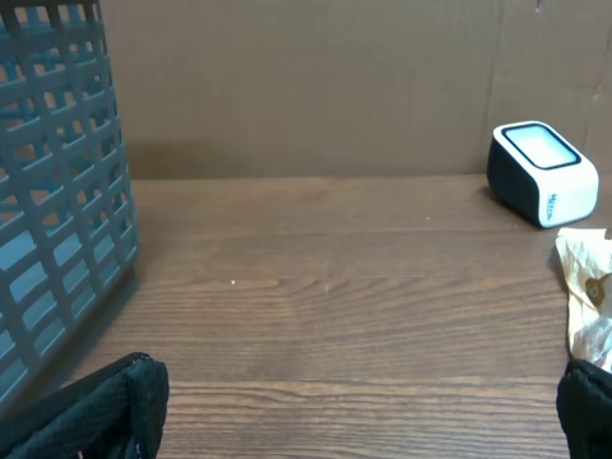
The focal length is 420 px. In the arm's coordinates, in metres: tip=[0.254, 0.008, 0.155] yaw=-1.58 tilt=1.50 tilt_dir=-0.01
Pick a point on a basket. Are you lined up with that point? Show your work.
Basket: pixel (43, 237)
Where the gripper would land if lowered straight down: below the picture
Offset right in the picture ≈ -0.196 m
Offset up in the picture ≈ 0.152 m
Picture right, in the arm's axes = (cos(yaw), sin(yaw)) = (cos(-1.58), sin(-1.58)) = (-0.009, -1.000)
Picture up, in the arm's axes = (-sin(yaw), cos(yaw)) = (1.000, -0.009)
Move = offset right × picture right + offset up × picture up = -0.196 × (-0.009, -1.000) + 0.152 × (1.000, -0.009) = (0.154, 0.195) m
Goal = tip + move = (0.254, 0.008) + (0.154, 0.195) = (0.408, 0.203) m
Length of the move = √(0.154² + 0.195²) = 0.248 m
Lined up (within 0.02 m)? 0.248 ≥ 0.02, so no
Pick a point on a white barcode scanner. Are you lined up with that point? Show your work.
White barcode scanner: pixel (542, 176)
Where the gripper would land if lowered straight down: below the picture
Offset right in the picture ≈ 0.202 m
Offset up in the picture ≈ 0.361 m
Picture right, in the arm's axes = (cos(yaw), sin(yaw)) = (cos(-1.58), sin(-1.58)) = (-0.009, -1.000)
Picture up, in the arm's axes = (-sin(yaw), cos(yaw)) = (1.000, -0.009)
Move = offset right × picture right + offset up × picture up = 0.202 × (-0.009, -1.000) + 0.361 × (1.000, -0.009) = (0.359, -0.205) m
Goal = tip + move = (0.254, 0.008) + (0.359, -0.205) = (0.613, -0.197) m
Length of the move = √(0.359² + (-0.205)²) = 0.413 m
Lined up (within 0.02 m)? 0.413 ≥ 0.02, so no
